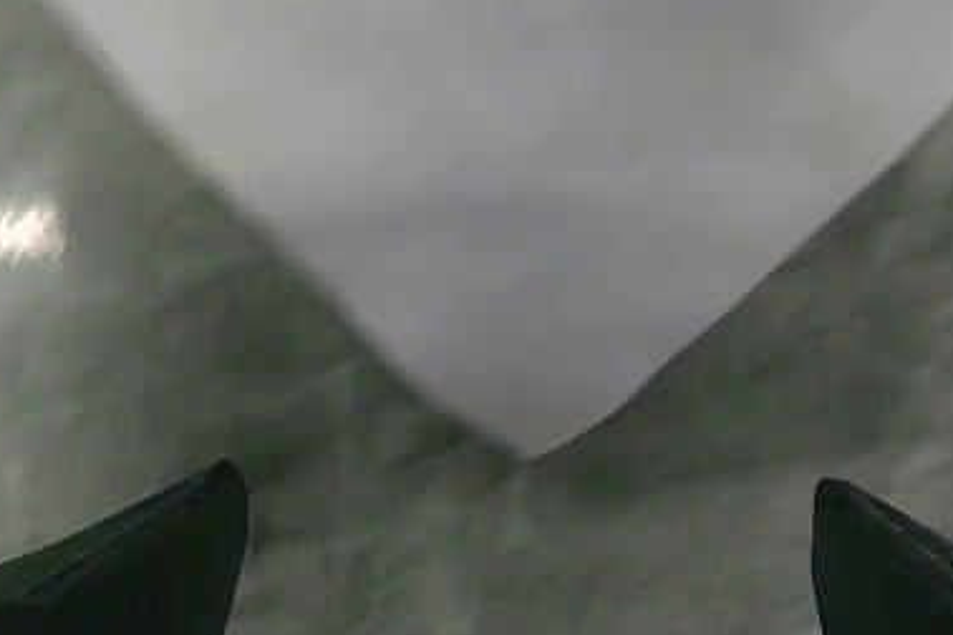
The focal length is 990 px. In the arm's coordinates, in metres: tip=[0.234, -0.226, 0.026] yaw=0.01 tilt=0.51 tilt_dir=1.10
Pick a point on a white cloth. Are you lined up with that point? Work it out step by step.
White cloth: pixel (543, 46)
Spot straight below the gripper: (505, 448)
Offset right in the picture: about 0.006 m
Offset up in the picture: about 0.064 m
Picture right, in the arm's axes = (cos(yaw), sin(yaw)) = (cos(0.01), sin(0.01)) = (1.000, 0.010)
Picture up, in the arm's axes = (-sin(yaw), cos(yaw)) = (-0.010, 1.000)
Move = offset right * picture right + offset up * picture up = 0.006 * (1.000, 0.010) + 0.064 * (-0.010, 1.000) = (0.005, 0.064) m
New position = tip + move = (0.234, -0.226) + (0.005, 0.064) = (0.239, -0.162) m
Length of the move = sqrt(0.005^2 + 0.064^2) = 0.064 m
Lined up (within 0.02 m)? 0.064 >= 0.02, so no
